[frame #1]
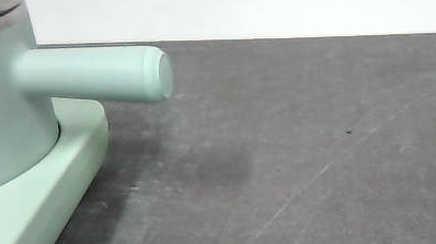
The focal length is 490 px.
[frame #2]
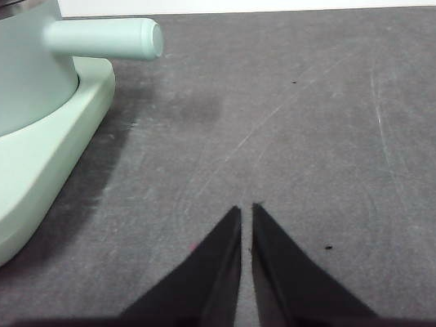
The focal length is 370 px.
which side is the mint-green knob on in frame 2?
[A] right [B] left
[B]

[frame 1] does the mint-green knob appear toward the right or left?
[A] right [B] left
[B]

